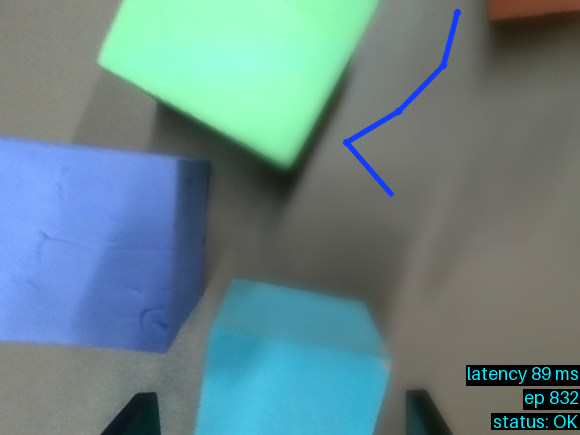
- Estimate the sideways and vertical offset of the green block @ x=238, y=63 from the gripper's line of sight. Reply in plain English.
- Just 0.9 cm to the left and 11.4 cm up.
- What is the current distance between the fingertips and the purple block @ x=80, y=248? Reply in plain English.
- Estimated at 9.1 cm.
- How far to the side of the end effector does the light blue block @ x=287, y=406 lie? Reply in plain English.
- 0.3 cm to the right or so.
